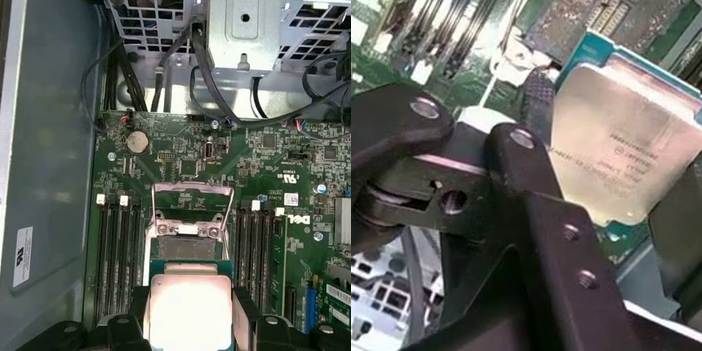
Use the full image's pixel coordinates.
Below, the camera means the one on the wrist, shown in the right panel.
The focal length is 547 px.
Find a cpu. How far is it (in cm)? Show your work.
Position in the image: (628, 142)
Edges: (554, 102), (679, 175)
Size in pixels = √((679 − 554)² + (175 − 102)²) = 145 px
Real size ≈ 4.1 cm
Depth = focal length × real size / size in pixels = 547 × 4.1 / 145 = 15.5 cm
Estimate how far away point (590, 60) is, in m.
0.138
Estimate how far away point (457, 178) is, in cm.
10.2
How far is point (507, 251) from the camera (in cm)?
8.8
